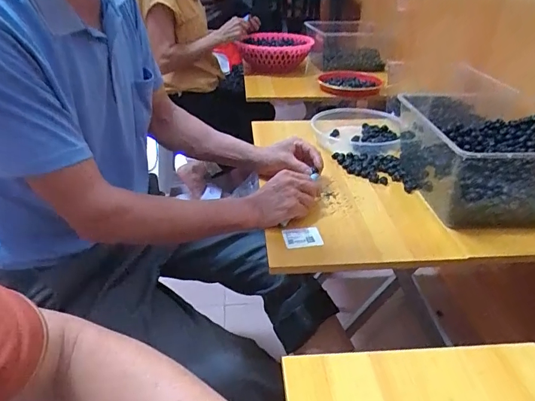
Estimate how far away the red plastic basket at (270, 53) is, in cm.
164.8
